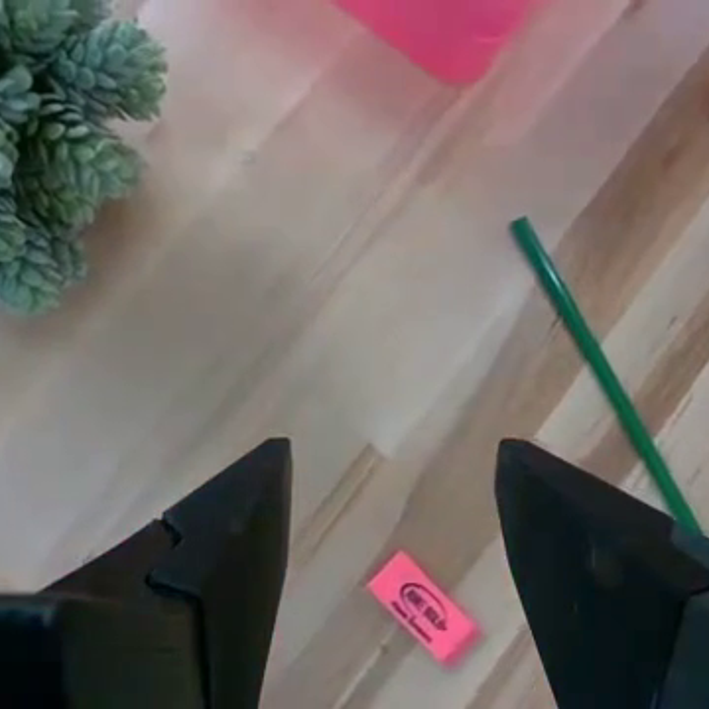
Moving the pink eraser located at x=424, y=605 horizontally to reach the green pencil located at x=603, y=375: right or left?
(a) right (b) left
-> a
With respect to the image's vertical axis, is the green pencil located at x=603, y=375 displaced down or up from the pink eraser located at x=424, y=605?
(a) up (b) down
-> a
gripper goes 0.07 meters forward, fingertips short of the green pencil located at x=603, y=375?
(a) Yes (b) No
-> a
